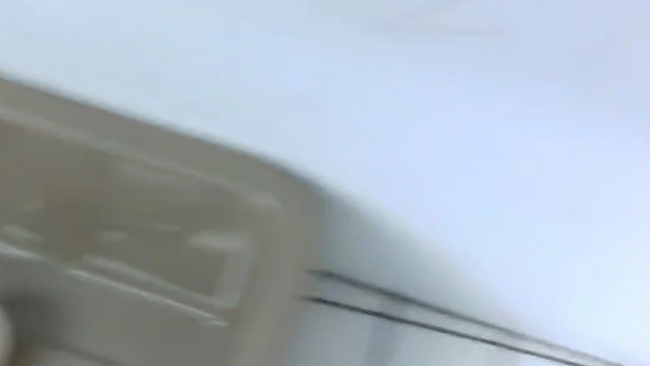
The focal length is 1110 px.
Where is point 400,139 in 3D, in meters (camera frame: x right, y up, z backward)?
(0.022, 0.012, -0.327)

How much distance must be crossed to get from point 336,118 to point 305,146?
0.02 meters

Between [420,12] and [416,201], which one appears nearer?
[420,12]

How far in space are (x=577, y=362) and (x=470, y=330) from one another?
1.53 inches

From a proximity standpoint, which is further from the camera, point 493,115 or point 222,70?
point 222,70

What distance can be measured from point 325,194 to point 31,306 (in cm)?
12.4

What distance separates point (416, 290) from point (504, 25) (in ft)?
0.56

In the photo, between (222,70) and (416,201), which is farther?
(416,201)

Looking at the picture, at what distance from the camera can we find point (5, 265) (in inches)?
16.30

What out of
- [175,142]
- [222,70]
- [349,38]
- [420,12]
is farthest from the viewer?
[175,142]

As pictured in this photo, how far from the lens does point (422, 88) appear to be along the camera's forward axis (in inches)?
11.76

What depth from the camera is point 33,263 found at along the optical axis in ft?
1.36

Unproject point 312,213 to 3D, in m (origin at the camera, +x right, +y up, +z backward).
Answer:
(-0.004, -0.010, -0.350)

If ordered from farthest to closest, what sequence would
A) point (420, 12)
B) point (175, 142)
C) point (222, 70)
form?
point (175, 142)
point (222, 70)
point (420, 12)

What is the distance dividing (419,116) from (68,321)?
0.17 meters

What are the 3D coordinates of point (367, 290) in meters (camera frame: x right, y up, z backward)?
(0.016, -0.040, -0.411)

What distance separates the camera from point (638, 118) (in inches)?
10.70

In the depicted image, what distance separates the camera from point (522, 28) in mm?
255

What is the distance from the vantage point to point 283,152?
0.35 m

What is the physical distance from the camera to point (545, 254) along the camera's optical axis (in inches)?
14.12

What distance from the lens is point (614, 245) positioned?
0.34 m

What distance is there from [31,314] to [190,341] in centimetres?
6.0

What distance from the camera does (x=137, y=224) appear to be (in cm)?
38.6
